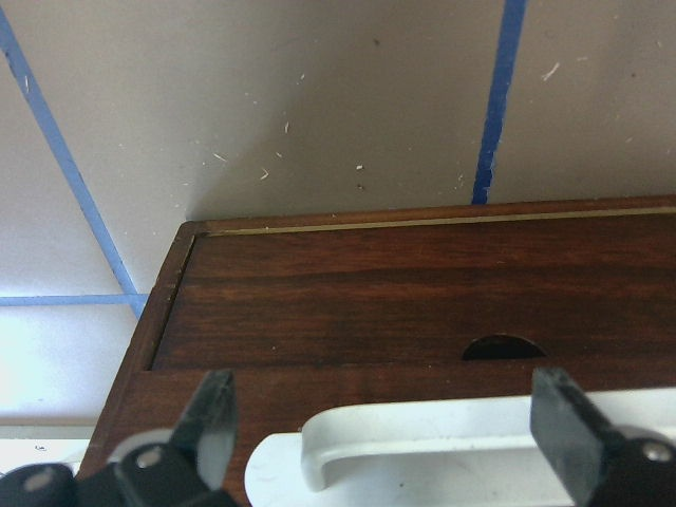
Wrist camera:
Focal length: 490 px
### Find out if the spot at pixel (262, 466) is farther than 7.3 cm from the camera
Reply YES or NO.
YES

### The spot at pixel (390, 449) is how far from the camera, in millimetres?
Relative to the camera, the spot at pixel (390, 449) sits at a depth of 167 mm.

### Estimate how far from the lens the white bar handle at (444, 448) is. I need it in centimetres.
From the viewpoint of this photo, the white bar handle at (444, 448) is 16.7 cm away.

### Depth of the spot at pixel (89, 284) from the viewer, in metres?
Relative to the camera, the spot at pixel (89, 284) sits at a depth of 0.348 m.

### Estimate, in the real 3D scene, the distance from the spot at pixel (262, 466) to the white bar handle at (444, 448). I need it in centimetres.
A string stretched from the spot at pixel (262, 466) to the white bar handle at (444, 448) would measure 6.3 cm.

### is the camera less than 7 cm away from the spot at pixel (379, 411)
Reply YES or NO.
NO

